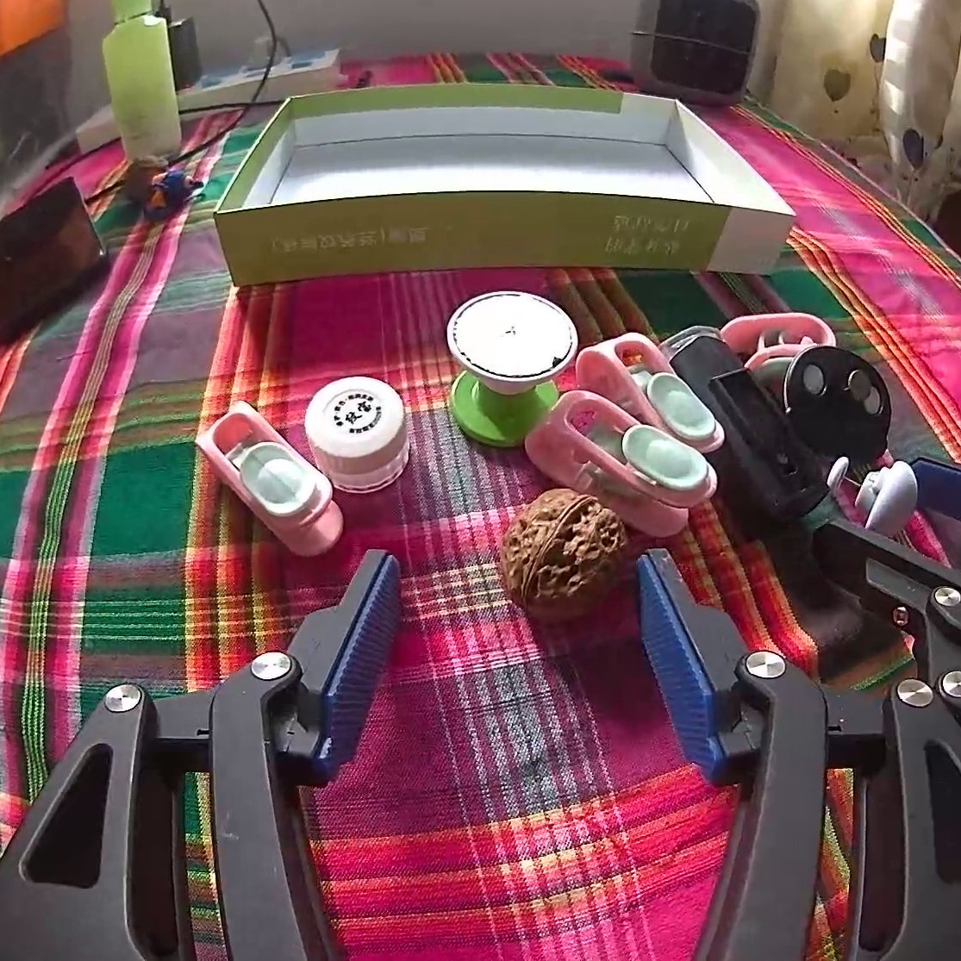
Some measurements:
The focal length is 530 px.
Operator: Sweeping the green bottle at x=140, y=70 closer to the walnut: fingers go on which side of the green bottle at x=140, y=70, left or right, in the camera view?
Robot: left
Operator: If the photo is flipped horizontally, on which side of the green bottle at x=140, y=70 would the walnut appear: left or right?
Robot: left
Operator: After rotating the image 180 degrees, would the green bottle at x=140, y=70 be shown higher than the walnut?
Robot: no
